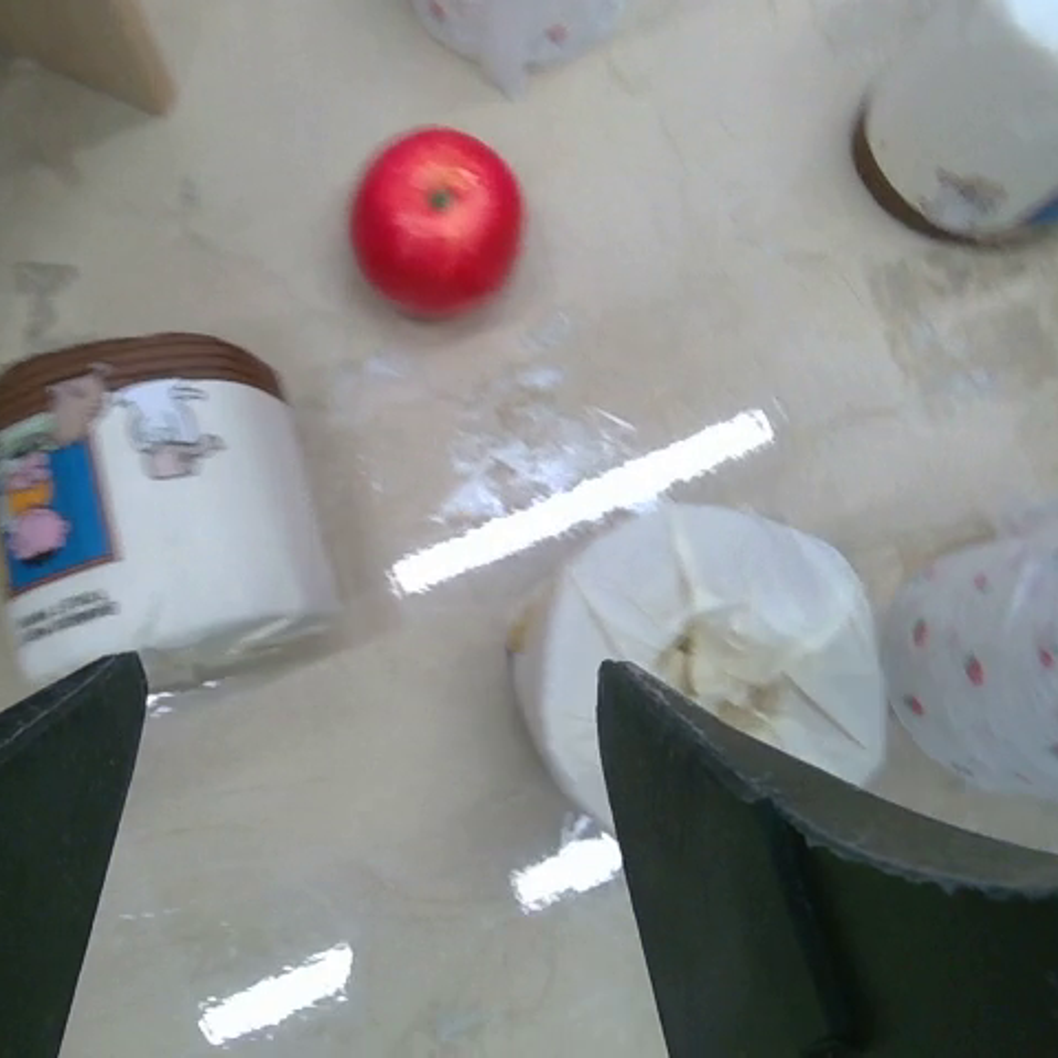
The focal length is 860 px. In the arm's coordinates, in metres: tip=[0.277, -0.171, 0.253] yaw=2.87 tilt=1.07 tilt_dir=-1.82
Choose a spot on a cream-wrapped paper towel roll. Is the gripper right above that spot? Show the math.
Cream-wrapped paper towel roll: at (997, 633)
Going straight down, the gripper lands at: (410, 710)
Error right in the picture ≈ 0.209 m
Error up in the picture ≈ 0.024 m
Picture right, in the arm's axes = (cos(yaw), sin(yaw)) = (cos(2.87), sin(2.87)) = (-0.963, 0.268)
Picture up, in the arm's axes = (-sin(yaw), cos(yaw)) = (-0.268, -0.963)
Move = error right × picture right + error up × picture up = 0.209 × (-0.963, 0.268) + 0.024 × (-0.268, -0.963) = (-0.208, 0.033) m
Goal = tip + move = (0.277, -0.171) + (-0.208, 0.033) = (0.069, -0.138) m
Length of the move = √((-0.208)² + 0.033²) = 0.211 m
Lined up (within 0.02 m)? 0.211 ≥ 0.02, so no
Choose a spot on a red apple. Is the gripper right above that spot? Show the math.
Red apple: at (437, 208)
Going straight down, the gripper lands at: (410, 710)
Error right in the picture ≈ 0.013 m
Error up in the picture ≈ 0.193 m
Picture right, in the arm's axes = (cos(yaw), sin(yaw)) = (cos(2.87), sin(2.87)) = (-0.963, 0.268)
Picture up, in the arm's axes = (-sin(yaw), cos(yaw)) = (-0.268, -0.963)
Move = error right × picture right + error up × picture up = 0.013 × (-0.963, 0.268) + 0.193 × (-0.268, -0.963) = (-0.064, -0.182) m
Goal = tip + move = (0.277, -0.171) + (-0.064, -0.182) = (0.213, -0.353) m
Length of the move = √((-0.064)² + (-0.182)²) = 0.193 m
Lined up (within 0.02 m)? 0.193 ≥ 0.02, so no
